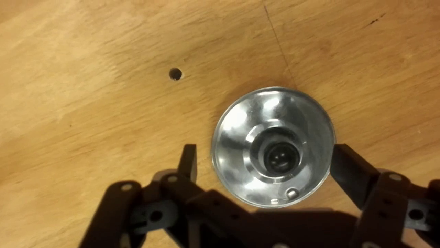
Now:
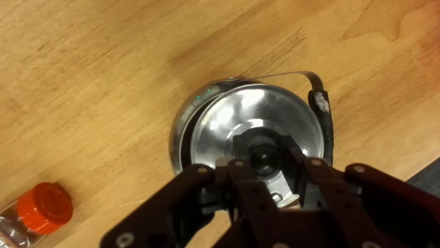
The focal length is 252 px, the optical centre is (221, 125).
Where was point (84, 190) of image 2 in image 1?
out of view
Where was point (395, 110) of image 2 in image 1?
out of view
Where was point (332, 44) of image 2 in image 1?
out of view
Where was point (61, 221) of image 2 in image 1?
out of view
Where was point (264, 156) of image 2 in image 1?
moved
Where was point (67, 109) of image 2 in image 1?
out of view
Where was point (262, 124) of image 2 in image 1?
moved
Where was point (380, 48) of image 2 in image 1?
out of view
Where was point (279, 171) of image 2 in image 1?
moved
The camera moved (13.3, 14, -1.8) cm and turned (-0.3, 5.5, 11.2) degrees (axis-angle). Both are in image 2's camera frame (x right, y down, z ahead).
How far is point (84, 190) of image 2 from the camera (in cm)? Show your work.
In image 1: out of view, so can't triangulate
Estimated depth ≈ 24.1 cm
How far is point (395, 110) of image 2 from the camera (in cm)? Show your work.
In image 1: out of view, so can't triangulate
Estimated depth ≈ 27.8 cm
